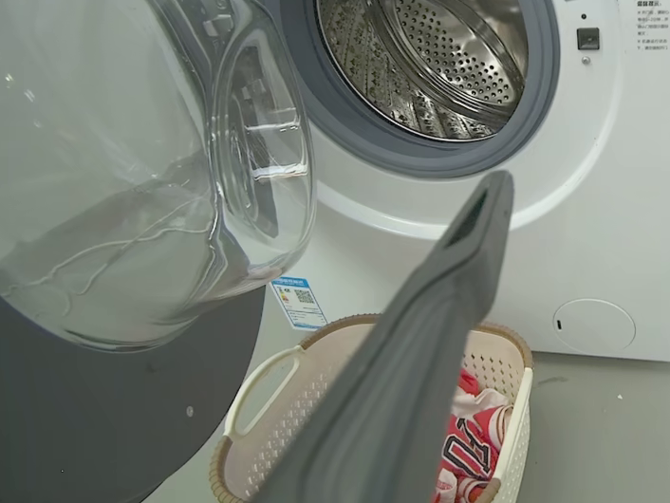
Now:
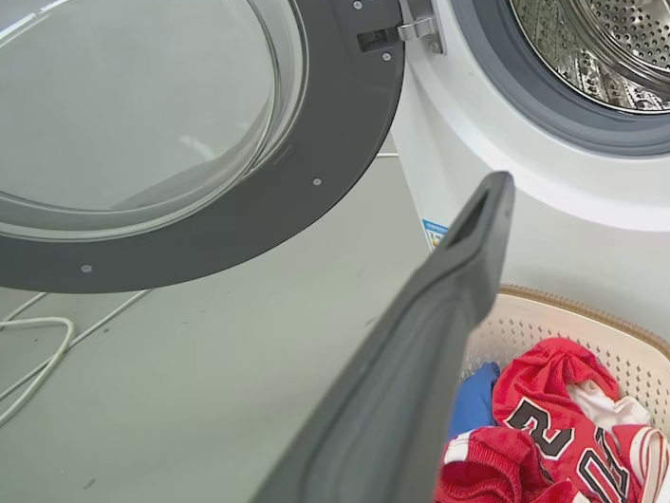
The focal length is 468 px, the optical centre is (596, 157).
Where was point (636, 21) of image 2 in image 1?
[464, 64]
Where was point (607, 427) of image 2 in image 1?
[469, 416]
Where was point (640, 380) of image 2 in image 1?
[494, 370]
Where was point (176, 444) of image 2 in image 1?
out of view
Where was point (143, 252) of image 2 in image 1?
out of view
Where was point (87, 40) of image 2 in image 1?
out of view
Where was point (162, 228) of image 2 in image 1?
out of view
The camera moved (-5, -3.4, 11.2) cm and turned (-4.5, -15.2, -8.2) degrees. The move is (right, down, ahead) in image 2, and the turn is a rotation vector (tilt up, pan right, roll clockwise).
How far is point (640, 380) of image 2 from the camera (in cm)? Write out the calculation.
In image 1: (494, 370)
Lens distortion: small
Corrected for the turn = (494, 370) rotated by (4.5, 15.2, 8.2) degrees = (596, 315)
Disparity in y = 315 - 380 = -65 px
Pixels from centre = 315 - 157 = 158 px
Depth = (focal length × move down - pixels from centre × move ahead) / disparity = (468 × (-3.4) - 158 × 11.2) / (-65) = (-1591.2 - 1769.6) / (-65) = -3360.8 / (-65) = 51.7 cm
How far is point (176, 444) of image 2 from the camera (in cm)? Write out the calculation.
In image 1: out of view, so can't triangulate
Depth by eye ≈ 56.3 cm
